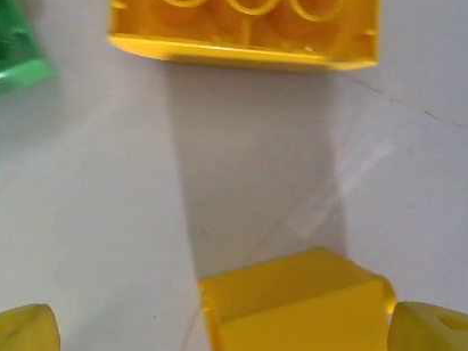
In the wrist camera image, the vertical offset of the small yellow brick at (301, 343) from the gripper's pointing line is 5mm down.
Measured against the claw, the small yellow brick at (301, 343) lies right.
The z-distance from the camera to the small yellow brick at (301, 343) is 95mm.
